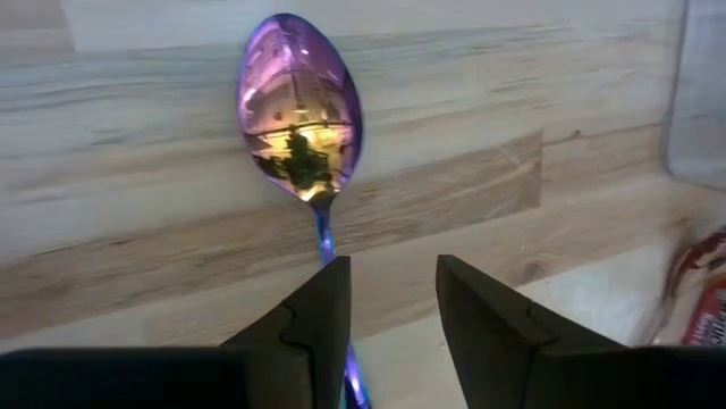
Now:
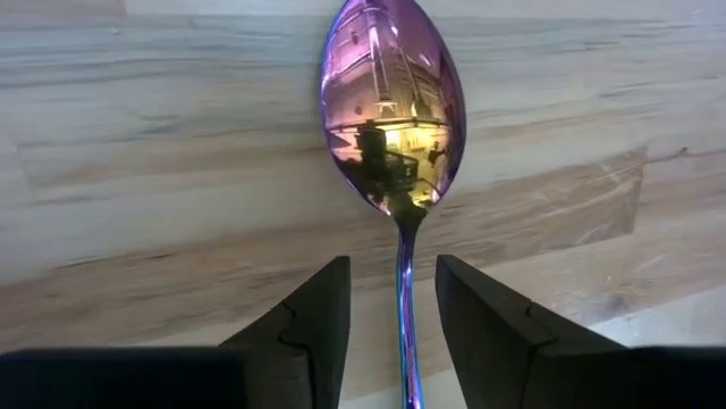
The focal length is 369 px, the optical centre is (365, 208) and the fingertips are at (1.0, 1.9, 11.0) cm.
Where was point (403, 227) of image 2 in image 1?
[316, 209]
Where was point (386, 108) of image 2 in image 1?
[302, 115]
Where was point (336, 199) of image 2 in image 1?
[264, 189]
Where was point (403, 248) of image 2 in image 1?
[319, 226]
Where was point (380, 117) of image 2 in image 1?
[297, 122]
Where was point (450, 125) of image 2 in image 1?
[354, 124]
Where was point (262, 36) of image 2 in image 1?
[192, 62]
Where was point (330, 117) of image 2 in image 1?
[254, 124]
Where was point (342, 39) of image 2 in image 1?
[257, 59]
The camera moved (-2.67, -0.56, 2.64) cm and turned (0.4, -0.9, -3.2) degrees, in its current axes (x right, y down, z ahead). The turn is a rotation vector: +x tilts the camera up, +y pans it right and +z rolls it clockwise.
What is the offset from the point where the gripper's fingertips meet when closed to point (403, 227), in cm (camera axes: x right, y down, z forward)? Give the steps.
Same point in image 1: (316, 209)
Lens distortion: small
Without the rotation = (316, 209) rotated by (-0.4, 0.9, 3.2) degrees = (322, 209)
Disparity in x = 322 − 403 = -81 px
Pixels from centre = 322 − 365 = -43 px
Depth = (focal length × move right − pixels from centre × move ahead) / disparity = (369 × (-2.67) − (-43) × 2.64) / (-81) = (-985.23 − (-113.52)) / (-81) = -871.71 / (-81) = 10.8 cm
Right of the camera = (x − centre x) × depth / focal length = (403 − 365) × 10.8 / 369 = 1.1 cm
Down from the camera = (y − centre y) × depth / focal length = (227 − 208) × 10.8 / 369 = 0.6 cm
From the fingertips = (right, down, depth) − fingertips = (1.1, 0.6, 10.8) − (1.0, 1.9, 11.0) = (0.1, -1.3, -0.2) cm
If I closed now, would that point be between the fingertips? maybe
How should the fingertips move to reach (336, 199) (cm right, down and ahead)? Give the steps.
Same point in image 1: (264, 189)
Lens distortion: small
Without the rotation = (264, 189) rotated by (-0.4, 0.9, 3.2) degrees = (271, 186)
Disparity in x = 271 − 336 = -65 px
Pixels from centre = 271 − 365 = -94 px
Depth = (focal length × move right − pixels from centre × move ahead) / disparity = (369 × (-2.67) − (-94) × 2.64) / (-65) = (-985.23 − (-248.16)) / (-65) = -737.07 / (-65) = 11.3 cm
Right of the camera = (x − centre x) × depth / focal length = (336 − 365) × 11.3 / 369 = -0.9 cm
Down from the camera = (y − centre y) × depth / focal length = (199 − 208) × 11.3 / 369 = -0.3 cm
From the fingertips = (right, down, depth) − fingertips = (-0.9, -0.3, 11.3) − (1.0, 1.9, 11.0) = (-1.9, -2.2, 0.3) cm
If I closed now, would that point be between the fingertips? no
